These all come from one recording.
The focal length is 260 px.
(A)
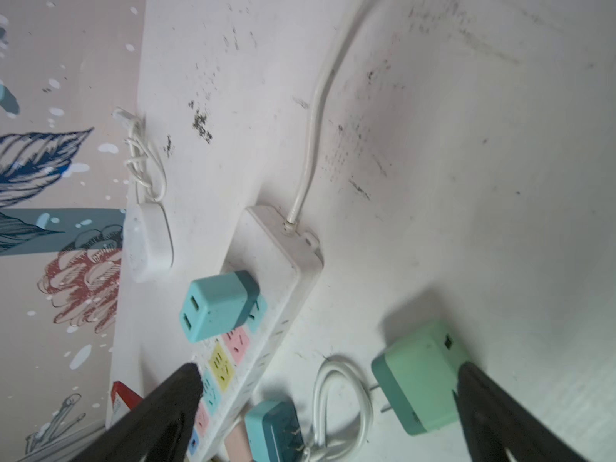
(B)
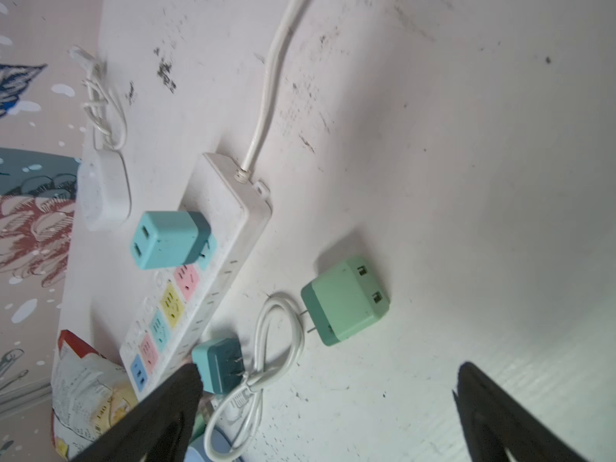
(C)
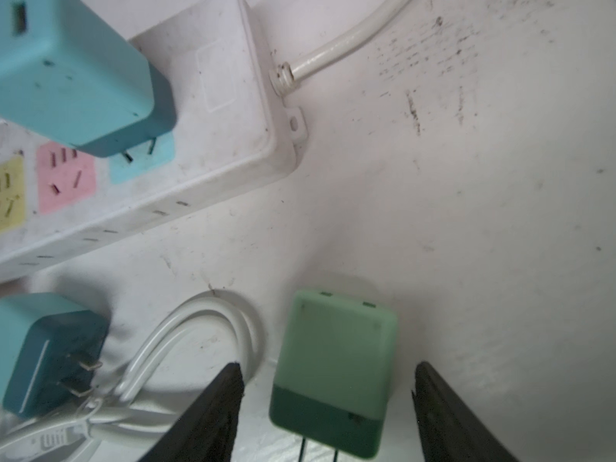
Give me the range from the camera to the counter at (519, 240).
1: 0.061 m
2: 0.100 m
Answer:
2: 0.100 m
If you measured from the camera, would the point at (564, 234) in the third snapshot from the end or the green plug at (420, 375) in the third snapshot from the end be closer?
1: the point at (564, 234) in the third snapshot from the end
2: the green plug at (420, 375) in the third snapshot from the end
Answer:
1: the point at (564, 234) in the third snapshot from the end
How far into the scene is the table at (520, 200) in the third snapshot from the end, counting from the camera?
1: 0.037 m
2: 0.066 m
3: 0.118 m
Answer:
3: 0.118 m
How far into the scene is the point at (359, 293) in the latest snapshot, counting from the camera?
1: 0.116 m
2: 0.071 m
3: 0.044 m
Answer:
1: 0.116 m
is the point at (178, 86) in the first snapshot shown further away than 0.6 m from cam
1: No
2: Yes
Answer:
1: No
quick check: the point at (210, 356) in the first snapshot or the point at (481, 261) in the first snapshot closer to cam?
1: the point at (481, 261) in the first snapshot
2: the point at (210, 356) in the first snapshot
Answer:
1: the point at (481, 261) in the first snapshot
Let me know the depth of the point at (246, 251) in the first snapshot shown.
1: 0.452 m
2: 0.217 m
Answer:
2: 0.217 m
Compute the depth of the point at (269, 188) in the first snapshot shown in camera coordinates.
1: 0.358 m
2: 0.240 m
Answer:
2: 0.240 m
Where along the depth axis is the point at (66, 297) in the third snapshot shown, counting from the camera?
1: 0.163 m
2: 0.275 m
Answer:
1: 0.163 m
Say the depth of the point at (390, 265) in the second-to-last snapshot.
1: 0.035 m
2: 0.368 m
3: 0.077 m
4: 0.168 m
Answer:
4: 0.168 m
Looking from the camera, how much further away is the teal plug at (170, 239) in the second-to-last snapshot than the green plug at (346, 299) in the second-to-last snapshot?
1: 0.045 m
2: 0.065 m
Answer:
1: 0.045 m
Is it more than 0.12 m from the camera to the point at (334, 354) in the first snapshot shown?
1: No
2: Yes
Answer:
2: Yes
